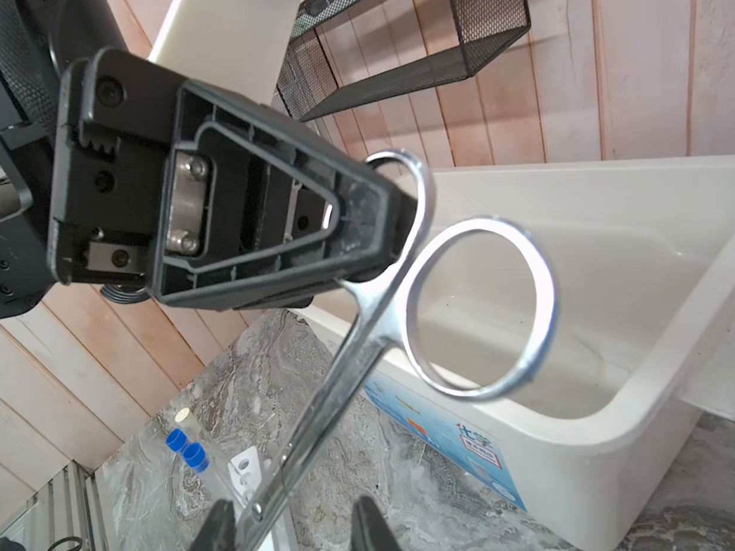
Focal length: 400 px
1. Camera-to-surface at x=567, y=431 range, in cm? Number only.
20.2
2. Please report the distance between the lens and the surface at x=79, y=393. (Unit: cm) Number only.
61.3
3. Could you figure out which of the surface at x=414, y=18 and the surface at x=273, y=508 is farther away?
surface at x=414, y=18
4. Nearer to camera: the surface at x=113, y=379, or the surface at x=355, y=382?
surface at x=355, y=382
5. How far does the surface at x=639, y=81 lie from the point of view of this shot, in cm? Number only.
48.4
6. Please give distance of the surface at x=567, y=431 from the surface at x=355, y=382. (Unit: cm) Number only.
14.8
